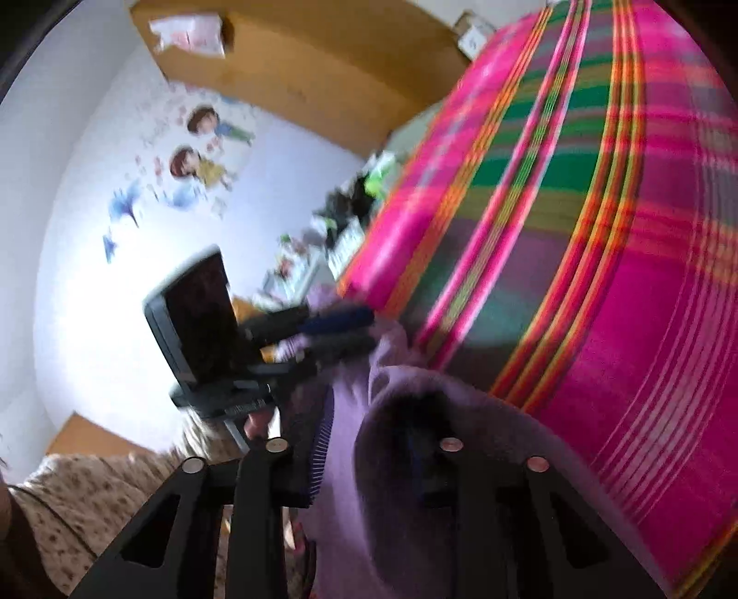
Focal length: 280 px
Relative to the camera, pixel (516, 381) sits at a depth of 4 inches.
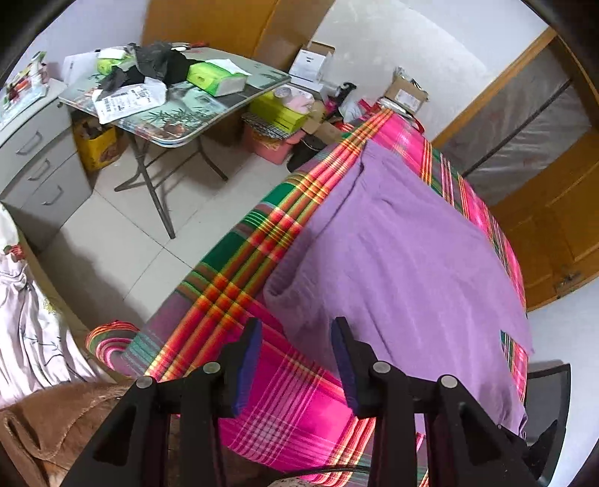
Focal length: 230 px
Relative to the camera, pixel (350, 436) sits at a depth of 5 inches.
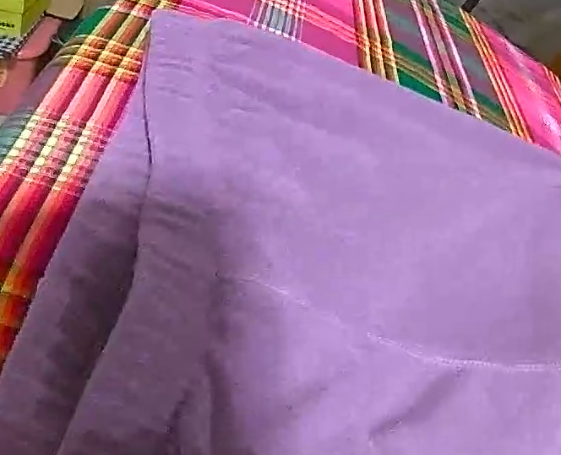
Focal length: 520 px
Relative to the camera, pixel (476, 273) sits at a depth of 9 inches.
